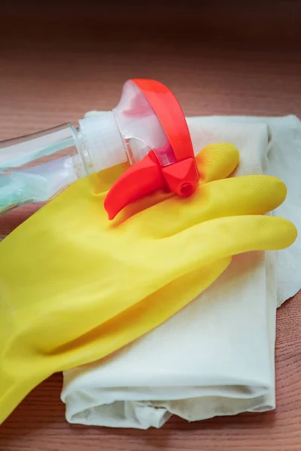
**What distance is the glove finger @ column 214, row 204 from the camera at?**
approx. 0.366 m

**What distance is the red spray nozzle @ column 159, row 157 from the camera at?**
approx. 0.366 m

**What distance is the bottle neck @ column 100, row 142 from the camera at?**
approx. 0.385 m

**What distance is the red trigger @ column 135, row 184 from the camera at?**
approx. 0.371 m

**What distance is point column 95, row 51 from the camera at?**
approx. 0.510 m

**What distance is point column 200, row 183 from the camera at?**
approx. 0.381 m

